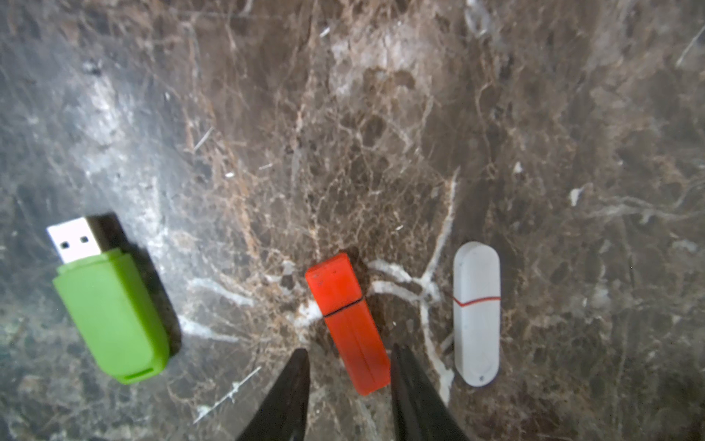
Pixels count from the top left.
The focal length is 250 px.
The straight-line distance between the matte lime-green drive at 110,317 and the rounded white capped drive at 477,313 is 13 cm.
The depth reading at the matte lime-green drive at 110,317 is 8 cm.
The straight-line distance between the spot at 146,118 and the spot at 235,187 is 3 cm.
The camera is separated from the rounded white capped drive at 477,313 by 10 cm.
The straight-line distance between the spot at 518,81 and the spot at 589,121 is 4 cm.
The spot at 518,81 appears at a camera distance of 9 cm.
